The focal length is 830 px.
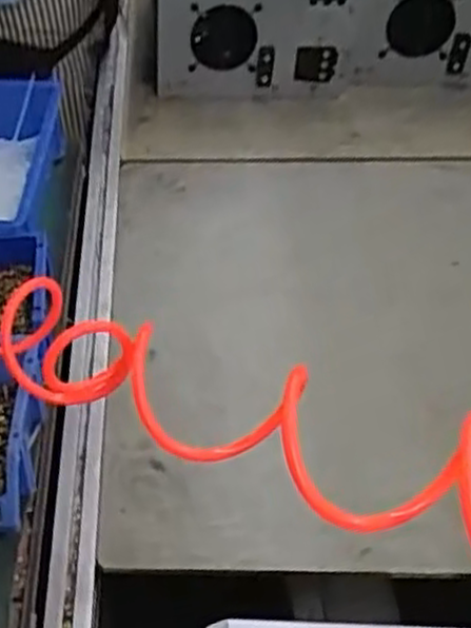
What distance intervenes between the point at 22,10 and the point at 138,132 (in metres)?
0.229

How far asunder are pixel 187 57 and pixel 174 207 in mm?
254

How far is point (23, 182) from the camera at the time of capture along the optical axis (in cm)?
97.7

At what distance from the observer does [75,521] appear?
2.427 feet

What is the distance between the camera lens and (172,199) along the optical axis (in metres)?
1.054

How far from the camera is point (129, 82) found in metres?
1.249

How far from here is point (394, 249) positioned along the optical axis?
3.271 ft

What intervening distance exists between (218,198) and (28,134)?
256mm

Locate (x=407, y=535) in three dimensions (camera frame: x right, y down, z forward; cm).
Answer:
(14.9, 19.4, 72.6)

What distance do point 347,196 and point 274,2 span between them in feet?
0.922

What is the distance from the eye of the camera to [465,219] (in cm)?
104.6

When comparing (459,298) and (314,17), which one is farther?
(314,17)

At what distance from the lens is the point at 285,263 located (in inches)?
37.74

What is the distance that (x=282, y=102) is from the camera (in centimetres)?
123.7

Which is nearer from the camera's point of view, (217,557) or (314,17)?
(217,557)

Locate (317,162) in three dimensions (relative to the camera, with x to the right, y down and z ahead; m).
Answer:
(0.101, -0.189, 1.123)

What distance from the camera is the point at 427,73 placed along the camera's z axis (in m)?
1.244

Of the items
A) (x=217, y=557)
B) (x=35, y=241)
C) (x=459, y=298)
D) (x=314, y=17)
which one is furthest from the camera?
(x=314, y=17)

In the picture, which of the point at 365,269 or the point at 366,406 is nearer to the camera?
the point at 366,406

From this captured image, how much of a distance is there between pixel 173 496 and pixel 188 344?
0.190 meters

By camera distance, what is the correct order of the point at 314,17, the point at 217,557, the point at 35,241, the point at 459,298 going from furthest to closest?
1. the point at 314,17
2. the point at 459,298
3. the point at 35,241
4. the point at 217,557

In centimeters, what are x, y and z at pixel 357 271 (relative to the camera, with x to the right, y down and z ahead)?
(13.3, -4.4, 96.3)

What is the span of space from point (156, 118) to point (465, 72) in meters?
0.432
